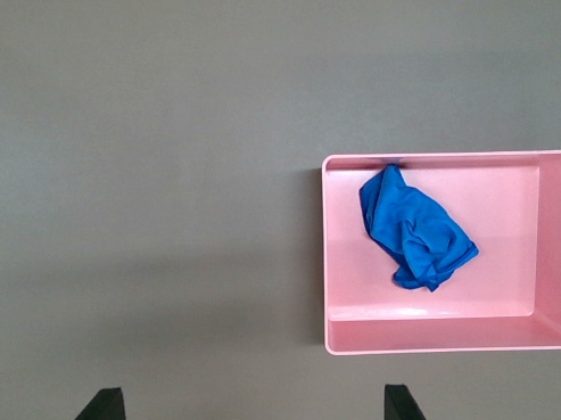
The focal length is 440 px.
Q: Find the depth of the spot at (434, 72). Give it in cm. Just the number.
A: 60.5
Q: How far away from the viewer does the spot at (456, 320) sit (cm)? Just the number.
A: 61.8
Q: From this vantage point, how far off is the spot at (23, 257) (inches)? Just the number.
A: 24.9
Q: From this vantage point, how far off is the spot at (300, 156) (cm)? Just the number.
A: 61.5
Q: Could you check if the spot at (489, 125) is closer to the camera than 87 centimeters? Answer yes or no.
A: Yes
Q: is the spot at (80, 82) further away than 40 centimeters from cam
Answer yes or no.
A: Yes
